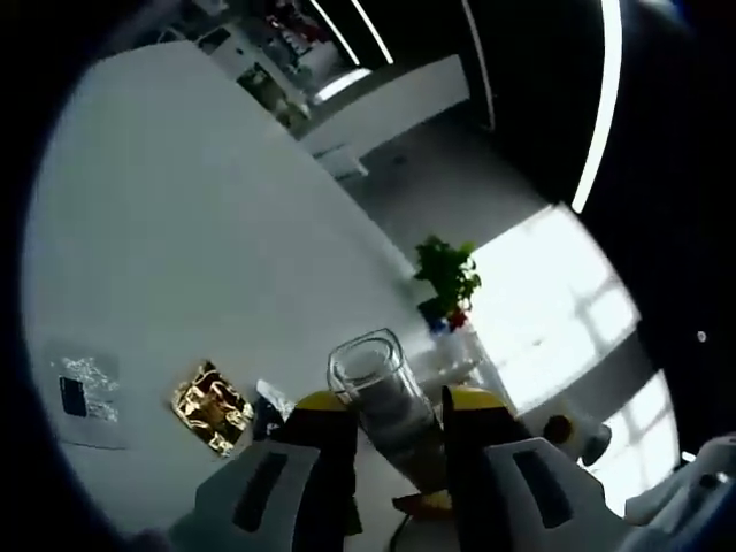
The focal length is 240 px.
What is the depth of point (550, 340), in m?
2.06
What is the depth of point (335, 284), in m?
0.48
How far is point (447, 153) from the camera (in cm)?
283.8
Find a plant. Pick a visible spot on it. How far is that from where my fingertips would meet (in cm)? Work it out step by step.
Where the fingertips would meet: pixel (387, 378), depth ≈ 12.4 cm
Plant: pixel (445, 267), depth ≈ 104.7 cm
Forward = object depth - fingertip depth = 104.7 - 12.4 = 92.3 cm
Right of the fingertips ≈ 23.4 cm
Down from the fingertips ≈ -12.3 cm
Total distance = √(forward² + right² + down²) = √(92.3² + 23.4² + (-12.3)²) = 96.0 cm
